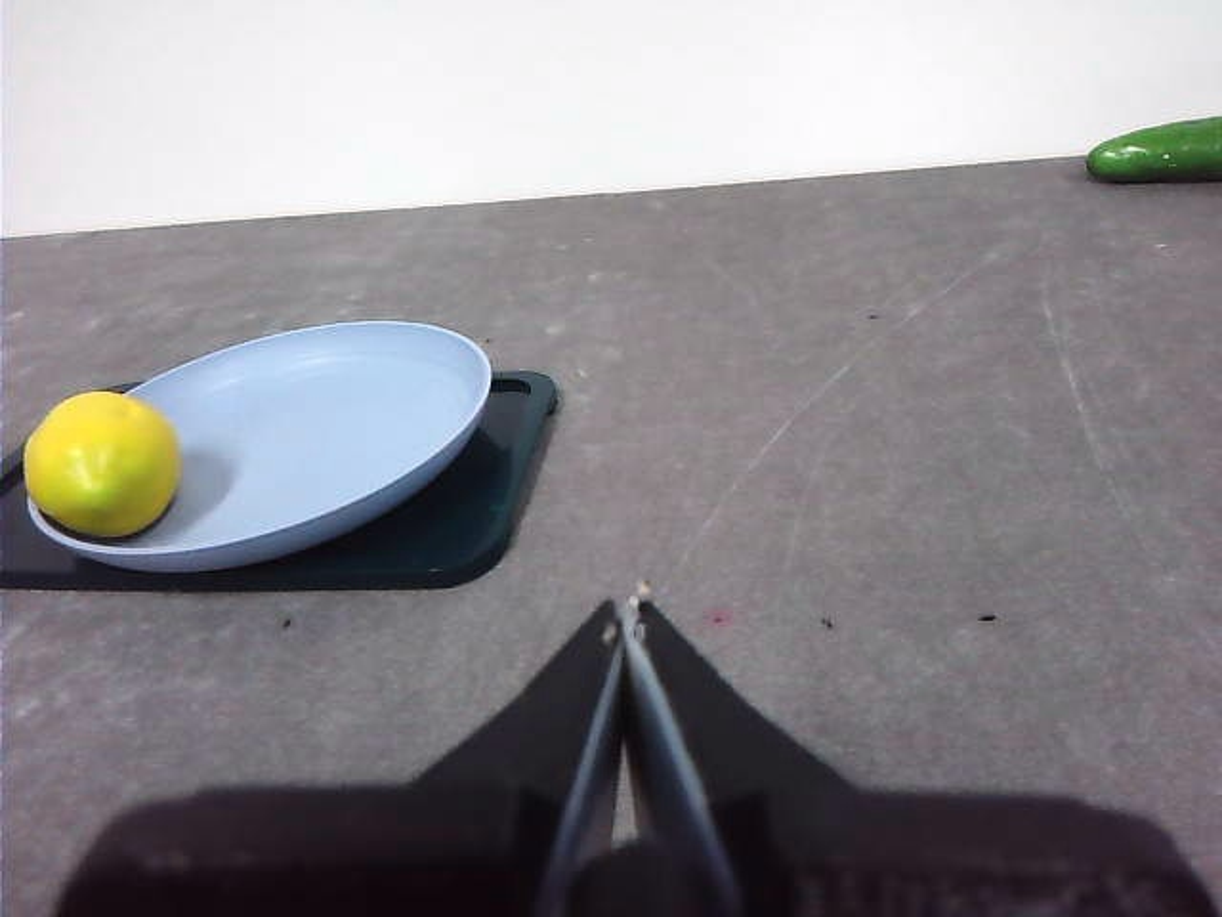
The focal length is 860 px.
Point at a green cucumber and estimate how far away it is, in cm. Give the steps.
Location: (1180, 151)
Opposite edges: (1154, 127), (1154, 180)
Size in the image = 180 - 127 = 53 px
True size ≈ 4.1 cm
Depth = focal length × true size / size in the image = 860 × 4.1 / 53 = 66.5 cm
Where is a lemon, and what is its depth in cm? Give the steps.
Location: (104, 463)
Opposite edges: (102, 392), (102, 535)
Size in the image = 535 - 392 = 143 px
True size ≈ 6.0 cm
Depth = focal length × true size / size in the image = 860 × 6.0 / 143 = 36.1 cm
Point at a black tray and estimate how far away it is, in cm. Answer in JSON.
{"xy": [447, 535], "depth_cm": 34.9}
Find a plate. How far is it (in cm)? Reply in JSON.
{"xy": [312, 428], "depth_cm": 42.3}
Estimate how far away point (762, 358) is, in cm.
46.5
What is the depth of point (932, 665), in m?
0.277
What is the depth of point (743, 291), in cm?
54.4
